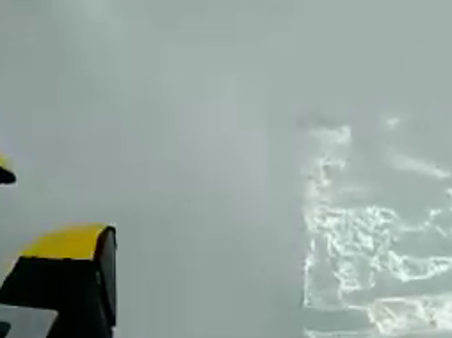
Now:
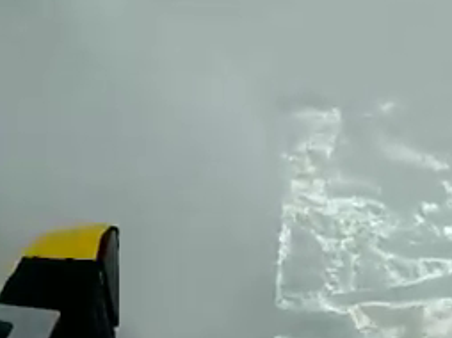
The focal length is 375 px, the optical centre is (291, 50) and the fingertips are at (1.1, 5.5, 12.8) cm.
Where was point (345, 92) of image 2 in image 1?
[352, 110]
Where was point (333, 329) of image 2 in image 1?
[352, 323]
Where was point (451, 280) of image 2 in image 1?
out of view
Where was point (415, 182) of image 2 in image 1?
[421, 189]
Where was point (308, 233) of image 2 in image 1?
[327, 239]
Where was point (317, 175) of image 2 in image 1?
[332, 187]
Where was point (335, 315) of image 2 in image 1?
[352, 311]
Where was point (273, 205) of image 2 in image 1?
[291, 216]
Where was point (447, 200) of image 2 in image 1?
[451, 205]
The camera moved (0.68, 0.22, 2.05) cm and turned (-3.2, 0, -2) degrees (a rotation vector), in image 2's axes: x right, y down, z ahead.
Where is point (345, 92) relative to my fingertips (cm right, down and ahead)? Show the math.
In image 1: (352, 110)
Lens distortion: small
Without the rotation = (352, 110) rotated by (3.2, 0, 2) degrees = (350, 91)
Disparity in x = 350 - 345 = 5 px, too small to triangulate
Depth ≈ 25.2 cm
Right of the camera = (x - centre x) * depth / focal length = (345 - 291) * 25.2 / 375 = 3.6 cm
Down from the camera = (y - centre y) * depth / focal length = (92 - 50) * 25.2 / 375 = 2.8 cm
From the fingertips = (right, down, depth) - fingertips = (3.6, 2.8, 25.2) - (1.1, 5.5, 12.8) = (2.5, -2.7, 12.4) cm
Between the fingers? no
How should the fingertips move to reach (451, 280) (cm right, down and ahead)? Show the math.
In image 1: out of view, so can't triangulate
Depth ≈ 14.4 cm
Right of the camera ≈ 7.7 cm
Down from the camera ≈ 11.1 cm
From the fingertips = (right, down, depth) - fingertips = (7.7, 11.1, 14.4) - (1.1, 5.5, 12.8) = (6.6, 5.6, 1.6) cm
Between the fingers? no
